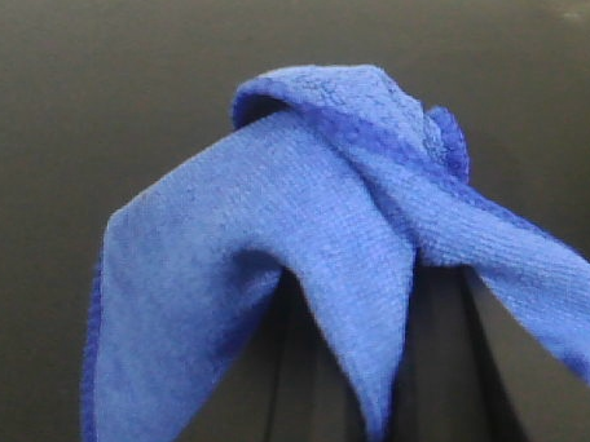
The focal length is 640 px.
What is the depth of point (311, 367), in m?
0.088
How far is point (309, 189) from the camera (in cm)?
10.5
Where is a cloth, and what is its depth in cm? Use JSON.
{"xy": [335, 186], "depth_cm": 10.6}
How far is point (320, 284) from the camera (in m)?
0.094
